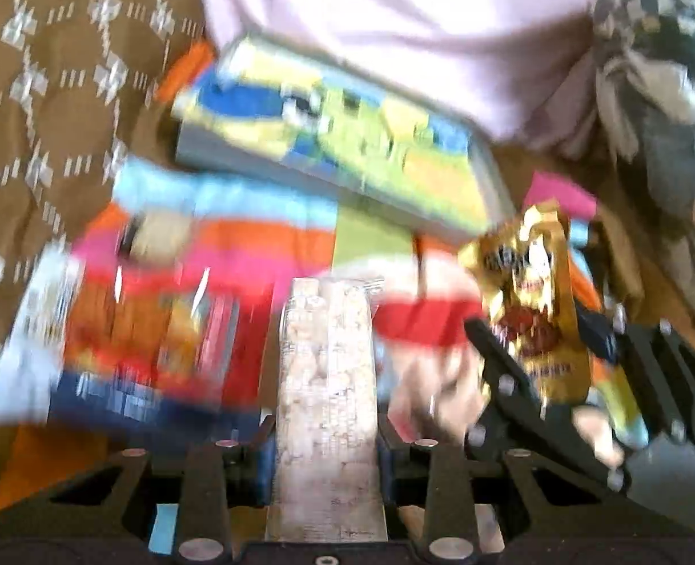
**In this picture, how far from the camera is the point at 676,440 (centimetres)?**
~12.7 centimetres

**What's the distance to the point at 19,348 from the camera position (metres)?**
~0.192 metres

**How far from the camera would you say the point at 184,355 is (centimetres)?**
~24.0 centimetres

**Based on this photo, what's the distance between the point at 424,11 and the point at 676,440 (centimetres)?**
~53.9 centimetres

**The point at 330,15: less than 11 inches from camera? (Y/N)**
N

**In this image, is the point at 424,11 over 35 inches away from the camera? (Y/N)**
N

